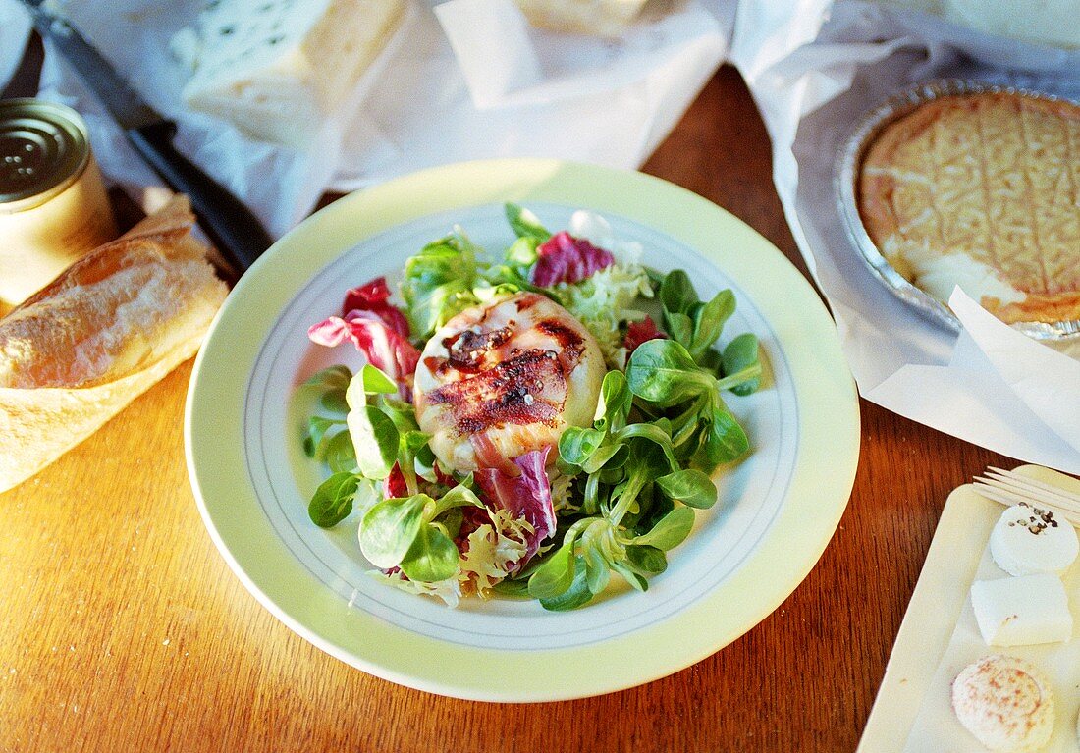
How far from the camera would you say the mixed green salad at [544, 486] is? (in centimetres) 55.3
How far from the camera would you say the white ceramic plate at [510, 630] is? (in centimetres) 53.1
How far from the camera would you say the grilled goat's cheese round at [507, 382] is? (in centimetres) 57.3
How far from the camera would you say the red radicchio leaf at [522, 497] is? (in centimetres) 55.9
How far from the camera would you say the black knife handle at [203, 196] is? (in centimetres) 70.1
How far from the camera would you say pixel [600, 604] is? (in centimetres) 54.1
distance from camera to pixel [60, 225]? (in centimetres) 65.2
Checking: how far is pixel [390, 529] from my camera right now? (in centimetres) 53.1
